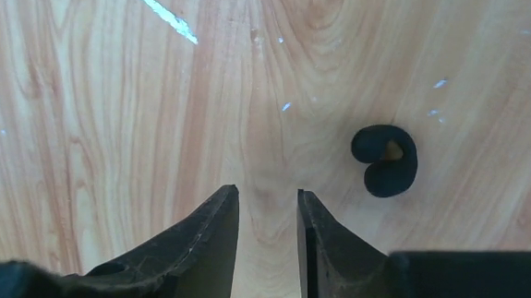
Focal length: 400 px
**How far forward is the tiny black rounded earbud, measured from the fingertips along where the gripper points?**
roughly 11 millimetres

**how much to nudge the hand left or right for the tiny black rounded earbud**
42 millimetres to the right

